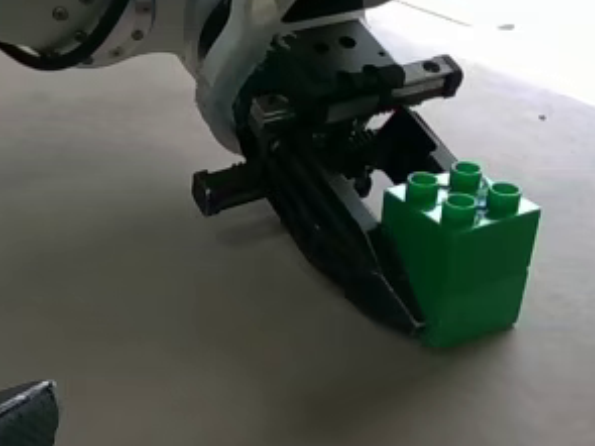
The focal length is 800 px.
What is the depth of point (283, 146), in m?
0.257
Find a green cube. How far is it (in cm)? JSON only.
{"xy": [462, 229], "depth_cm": 21.9}
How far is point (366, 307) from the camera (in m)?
0.248
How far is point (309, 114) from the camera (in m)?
0.252
